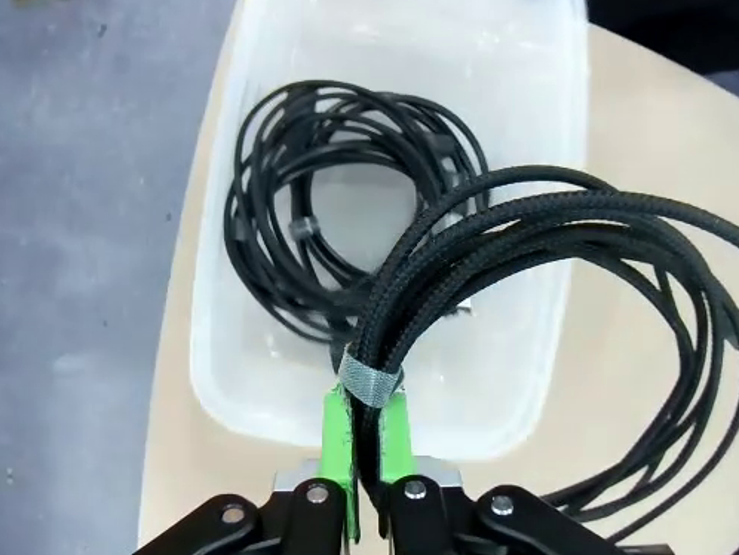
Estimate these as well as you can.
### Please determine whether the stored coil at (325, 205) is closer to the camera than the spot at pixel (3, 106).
yes

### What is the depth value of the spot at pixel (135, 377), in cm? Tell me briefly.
The spot at pixel (135, 377) has a depth from the camera of 121.4 cm.

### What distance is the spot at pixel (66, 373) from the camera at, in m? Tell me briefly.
The distance between the lens and the spot at pixel (66, 373) is 1.187 m.

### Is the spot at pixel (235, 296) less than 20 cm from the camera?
no

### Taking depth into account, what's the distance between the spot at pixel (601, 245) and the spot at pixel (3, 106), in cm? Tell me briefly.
Between the spot at pixel (601, 245) and the spot at pixel (3, 106), the distance is 151.2 cm.

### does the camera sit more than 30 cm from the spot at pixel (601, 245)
no

